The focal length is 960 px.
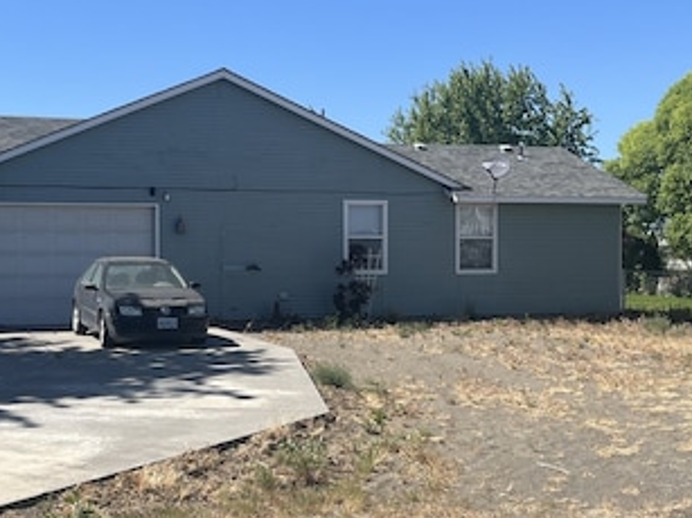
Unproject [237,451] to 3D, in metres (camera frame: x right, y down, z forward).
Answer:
(-0.90, 1.60, 7.92)

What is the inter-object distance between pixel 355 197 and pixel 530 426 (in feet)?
39.2

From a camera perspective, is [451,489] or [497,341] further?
[497,341]

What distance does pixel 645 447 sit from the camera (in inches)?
341

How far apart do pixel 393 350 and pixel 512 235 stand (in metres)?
7.91

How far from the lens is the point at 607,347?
16461mm

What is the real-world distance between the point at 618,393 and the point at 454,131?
4029cm

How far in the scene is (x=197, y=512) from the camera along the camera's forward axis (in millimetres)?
6295

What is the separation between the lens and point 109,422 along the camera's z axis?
28.9 feet

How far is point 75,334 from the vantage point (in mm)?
16837

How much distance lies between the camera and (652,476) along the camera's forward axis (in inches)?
299

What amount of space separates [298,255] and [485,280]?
4.58 metres

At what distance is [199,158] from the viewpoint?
1972cm

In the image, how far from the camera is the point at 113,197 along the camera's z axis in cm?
1907

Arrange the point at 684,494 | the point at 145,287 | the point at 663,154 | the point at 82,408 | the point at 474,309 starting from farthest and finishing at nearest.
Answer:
the point at 663,154, the point at 474,309, the point at 145,287, the point at 82,408, the point at 684,494

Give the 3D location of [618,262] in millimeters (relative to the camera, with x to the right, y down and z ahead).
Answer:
(6517, 87, 23626)

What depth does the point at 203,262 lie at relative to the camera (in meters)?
19.8

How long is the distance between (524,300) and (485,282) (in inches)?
42.4

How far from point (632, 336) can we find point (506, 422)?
9.50 meters

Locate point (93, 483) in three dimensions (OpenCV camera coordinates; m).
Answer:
(-1.78, 1.58, 6.64)

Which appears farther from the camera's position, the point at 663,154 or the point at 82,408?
the point at 663,154

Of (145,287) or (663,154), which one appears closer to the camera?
(145,287)

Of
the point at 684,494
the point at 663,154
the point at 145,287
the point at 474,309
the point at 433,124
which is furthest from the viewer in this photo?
the point at 433,124
